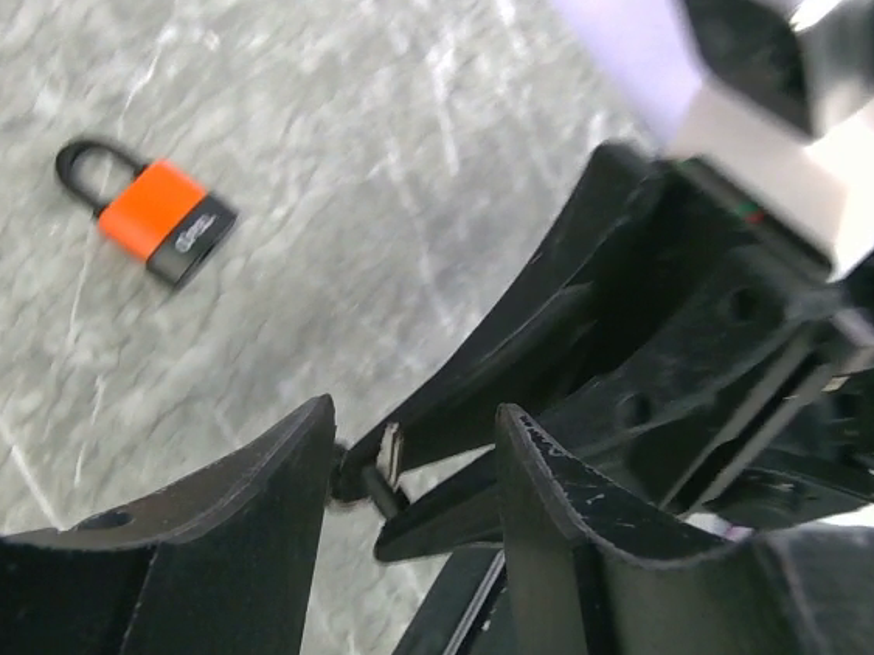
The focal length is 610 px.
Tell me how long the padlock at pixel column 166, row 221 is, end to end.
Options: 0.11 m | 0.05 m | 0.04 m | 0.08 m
0.08 m
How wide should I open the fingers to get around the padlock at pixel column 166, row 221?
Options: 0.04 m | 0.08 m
0.04 m
